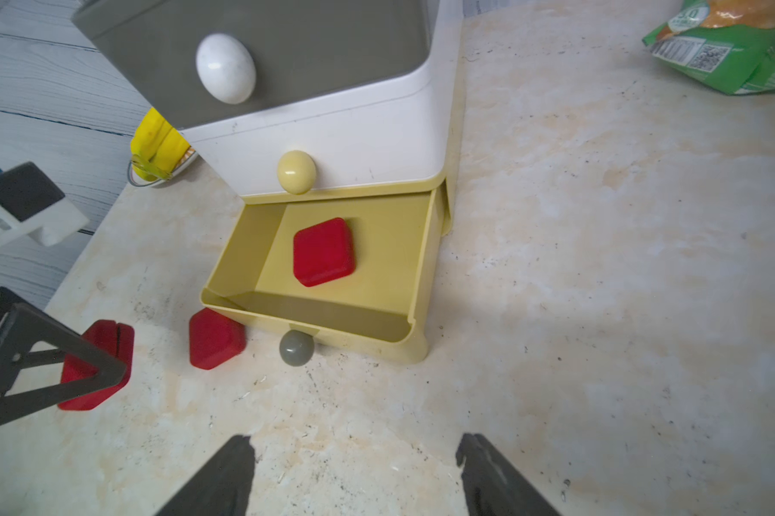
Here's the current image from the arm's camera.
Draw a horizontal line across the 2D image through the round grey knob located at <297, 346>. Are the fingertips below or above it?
below

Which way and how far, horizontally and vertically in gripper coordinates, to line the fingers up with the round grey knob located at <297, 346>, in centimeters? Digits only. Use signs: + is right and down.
[-4.8, 6.1]

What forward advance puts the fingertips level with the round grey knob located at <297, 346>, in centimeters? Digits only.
11.6

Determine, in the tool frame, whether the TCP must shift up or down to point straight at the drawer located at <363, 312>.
down

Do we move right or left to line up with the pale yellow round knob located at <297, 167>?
left

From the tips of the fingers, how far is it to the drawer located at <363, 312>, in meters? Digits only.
0.164

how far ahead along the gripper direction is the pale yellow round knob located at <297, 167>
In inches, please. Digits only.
6.1

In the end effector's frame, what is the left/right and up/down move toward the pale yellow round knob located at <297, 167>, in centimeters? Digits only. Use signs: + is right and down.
[-4.5, -5.9]

